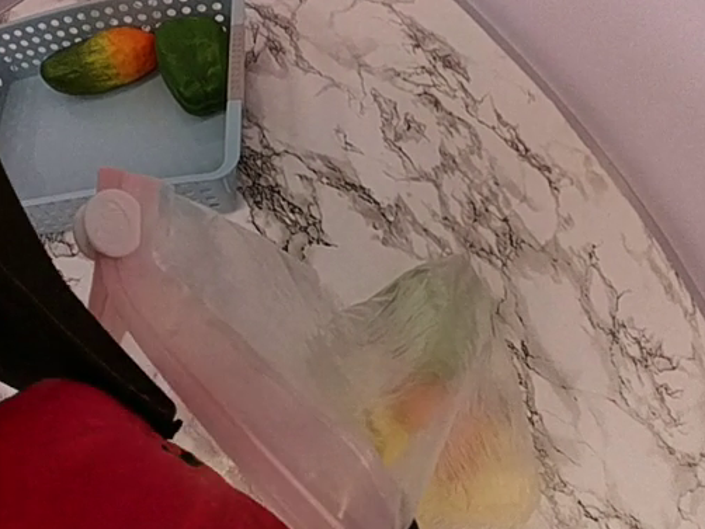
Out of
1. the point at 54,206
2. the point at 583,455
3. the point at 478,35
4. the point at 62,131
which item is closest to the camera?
the point at 54,206

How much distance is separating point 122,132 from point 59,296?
1.311 feet

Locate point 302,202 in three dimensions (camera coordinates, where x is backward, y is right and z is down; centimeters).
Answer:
(-40.6, -4.2, -5.2)

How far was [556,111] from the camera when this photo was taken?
455 mm

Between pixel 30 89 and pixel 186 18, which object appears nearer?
pixel 186 18

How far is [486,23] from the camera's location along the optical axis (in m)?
0.48

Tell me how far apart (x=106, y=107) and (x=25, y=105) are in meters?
0.10

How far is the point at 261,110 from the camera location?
0.43 m

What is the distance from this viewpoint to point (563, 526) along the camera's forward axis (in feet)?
1.12

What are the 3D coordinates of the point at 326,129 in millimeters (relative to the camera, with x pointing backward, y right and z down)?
(-428, -24, -122)

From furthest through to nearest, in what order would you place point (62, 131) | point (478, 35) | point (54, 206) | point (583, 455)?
point (478, 35) → point (62, 131) → point (583, 455) → point (54, 206)

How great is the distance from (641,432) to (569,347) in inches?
4.38

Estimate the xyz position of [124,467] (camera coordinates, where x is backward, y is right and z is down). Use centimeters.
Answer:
(-6.4, -3.5, 3.1)

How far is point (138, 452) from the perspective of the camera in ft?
0.23

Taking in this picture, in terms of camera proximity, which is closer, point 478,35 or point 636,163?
point 636,163

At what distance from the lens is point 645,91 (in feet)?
1.23

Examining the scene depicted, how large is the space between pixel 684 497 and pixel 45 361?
508 mm

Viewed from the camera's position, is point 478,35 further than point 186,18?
Yes

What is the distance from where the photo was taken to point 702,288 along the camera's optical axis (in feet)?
1.34

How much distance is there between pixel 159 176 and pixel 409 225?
0.732 ft

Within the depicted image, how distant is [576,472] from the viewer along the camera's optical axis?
0.35 m

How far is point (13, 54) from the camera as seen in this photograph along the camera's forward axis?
388 millimetres

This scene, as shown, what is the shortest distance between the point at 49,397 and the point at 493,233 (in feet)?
1.27
